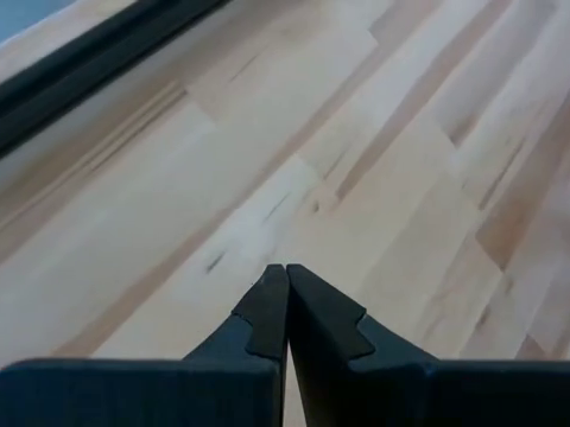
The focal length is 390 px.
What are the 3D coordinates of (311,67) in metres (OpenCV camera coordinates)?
(0.017, -0.098, 0.258)

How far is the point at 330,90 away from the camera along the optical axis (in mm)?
262

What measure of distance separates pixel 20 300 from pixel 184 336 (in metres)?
0.077

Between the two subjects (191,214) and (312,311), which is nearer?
(312,311)

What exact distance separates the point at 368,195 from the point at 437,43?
15.4cm

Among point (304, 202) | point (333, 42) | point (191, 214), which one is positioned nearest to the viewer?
point (191, 214)

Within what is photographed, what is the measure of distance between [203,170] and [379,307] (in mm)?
139

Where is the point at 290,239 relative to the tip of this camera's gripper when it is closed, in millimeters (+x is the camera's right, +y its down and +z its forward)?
(1, -5, 119)

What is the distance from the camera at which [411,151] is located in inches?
11.20

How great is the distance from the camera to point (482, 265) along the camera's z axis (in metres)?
0.295

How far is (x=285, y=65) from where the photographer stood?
0.249 metres

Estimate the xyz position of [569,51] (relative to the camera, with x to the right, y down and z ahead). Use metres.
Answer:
(0.281, -0.161, 0.402)

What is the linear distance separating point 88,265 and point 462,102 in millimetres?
298

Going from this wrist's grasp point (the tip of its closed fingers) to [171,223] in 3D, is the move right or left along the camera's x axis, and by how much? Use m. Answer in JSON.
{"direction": "left", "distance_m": 0.062}

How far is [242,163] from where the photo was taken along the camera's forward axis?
22.4 cm

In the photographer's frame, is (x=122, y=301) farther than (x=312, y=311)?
Yes

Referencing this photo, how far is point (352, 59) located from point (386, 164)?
78 mm

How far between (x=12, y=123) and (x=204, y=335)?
0.443 feet

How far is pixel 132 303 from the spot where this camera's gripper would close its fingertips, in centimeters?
10.9

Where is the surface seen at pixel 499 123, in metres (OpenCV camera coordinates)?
(0.179, -0.075, 0.335)

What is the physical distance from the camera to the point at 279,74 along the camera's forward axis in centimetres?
24.6

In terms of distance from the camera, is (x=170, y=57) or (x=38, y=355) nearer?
(x=38, y=355)

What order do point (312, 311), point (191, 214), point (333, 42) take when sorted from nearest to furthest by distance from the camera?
point (312, 311) < point (191, 214) < point (333, 42)

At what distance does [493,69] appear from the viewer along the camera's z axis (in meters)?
0.345

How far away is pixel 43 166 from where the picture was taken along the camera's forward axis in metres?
0.176

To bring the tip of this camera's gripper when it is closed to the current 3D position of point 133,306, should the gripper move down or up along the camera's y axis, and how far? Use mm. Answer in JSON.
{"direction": "down", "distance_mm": 26}

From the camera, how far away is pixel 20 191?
0.558 feet
